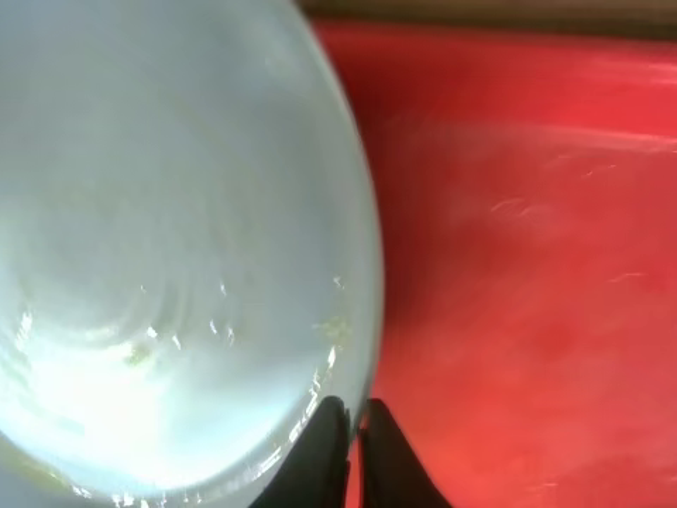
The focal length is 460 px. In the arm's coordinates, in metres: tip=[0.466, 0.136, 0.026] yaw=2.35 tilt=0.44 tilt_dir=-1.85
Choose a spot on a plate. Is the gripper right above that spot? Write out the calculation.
Plate: pixel (116, 242)
Where the gripper would land: (380, 368)
Offset right in the picture ≈ -0.076 m
Offset up in the picture ≈ 0.036 m
Picture right, in the arm's axes = (cos(yaw), sin(yaw)) = (cos(2.35), sin(2.35)) = (-0.703, 0.711)
Picture up, in the arm's axes = (-sin(yaw), cos(yaw)) = (-0.711, -0.703)
Move = offset right × picture right + offset up × picture up = -0.076 × (-0.703, 0.711) + 0.036 × (-0.711, -0.703) = (0.028, -0.079) m
Target = tip + move = (0.466, 0.136) + (0.028, -0.079) = (0.494, 0.057) m
Distance to move = √(0.028² + (-0.079)²) = 0.084 m
Lined up (within 0.02 m)? 0.084 ≥ 0.02, so no
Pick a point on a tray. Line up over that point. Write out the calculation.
Tray: pixel (581, 254)
Where the gripper would land: (380, 368)
Offset right in the picture ≈ 0.051 m
Offset up in the picture ≈ 0.034 m
Picture right, in the arm's axes = (cos(yaw), sin(yaw)) = (cos(2.35), sin(2.35)) = (-0.703, 0.711)
Picture up, in the arm's axes = (-sin(yaw), cos(yaw)) = (-0.711, -0.703)
Move = offset right × picture right + offset up × picture up = 0.051 × (-0.703, 0.711) + 0.034 × (-0.711, -0.703) = (-0.060, 0.012) m
Target = tip + move = (0.466, 0.136) + (-0.060, 0.012) = (0.406, 0.148) m
Distance to move = √((-0.060)² + 0.012²) = 0.061 m
Lined up to begin with (within 0.02 m)? 0.061 ≥ 0.02, so no
